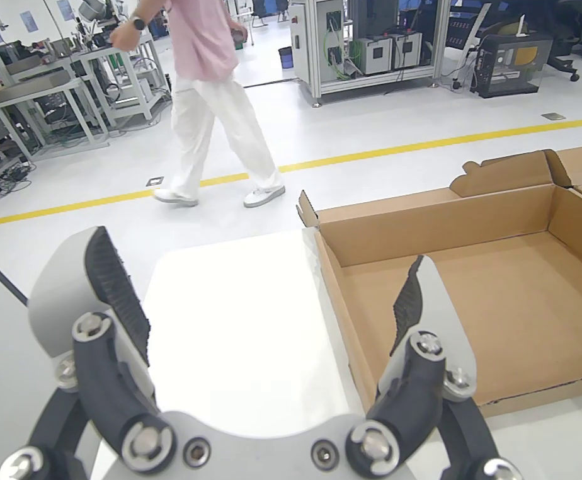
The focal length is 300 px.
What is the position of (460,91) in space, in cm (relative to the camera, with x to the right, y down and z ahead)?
(150.6, -132.2, 276.1)

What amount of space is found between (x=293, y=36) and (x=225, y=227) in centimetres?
237.6

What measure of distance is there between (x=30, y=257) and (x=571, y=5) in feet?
15.290

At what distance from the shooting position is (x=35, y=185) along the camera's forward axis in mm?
2401

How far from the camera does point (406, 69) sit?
286.7 centimetres

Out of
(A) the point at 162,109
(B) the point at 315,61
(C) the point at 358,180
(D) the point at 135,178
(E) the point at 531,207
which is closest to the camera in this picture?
(E) the point at 531,207

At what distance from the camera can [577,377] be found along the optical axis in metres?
0.274

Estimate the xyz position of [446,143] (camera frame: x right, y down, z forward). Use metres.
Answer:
(1.040, -0.649, 2.102)

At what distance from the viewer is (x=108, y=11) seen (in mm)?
2928

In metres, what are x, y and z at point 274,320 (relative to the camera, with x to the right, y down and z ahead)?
(-0.020, 0.097, 0.359)

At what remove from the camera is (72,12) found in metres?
4.741

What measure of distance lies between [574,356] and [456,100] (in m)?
2.882

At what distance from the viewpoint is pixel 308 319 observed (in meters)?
0.357

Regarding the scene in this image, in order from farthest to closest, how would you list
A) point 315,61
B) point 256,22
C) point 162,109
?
point 256,22
point 162,109
point 315,61

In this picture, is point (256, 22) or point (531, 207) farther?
point (256, 22)

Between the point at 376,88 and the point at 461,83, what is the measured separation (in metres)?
0.740

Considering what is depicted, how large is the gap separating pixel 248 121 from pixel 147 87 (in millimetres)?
2747

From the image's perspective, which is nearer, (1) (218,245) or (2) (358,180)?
(1) (218,245)

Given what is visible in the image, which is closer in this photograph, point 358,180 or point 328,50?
point 358,180

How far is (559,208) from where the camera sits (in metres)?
0.399

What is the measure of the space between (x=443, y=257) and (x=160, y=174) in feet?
7.454

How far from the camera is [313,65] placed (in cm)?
273.7

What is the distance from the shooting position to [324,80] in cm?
290.1
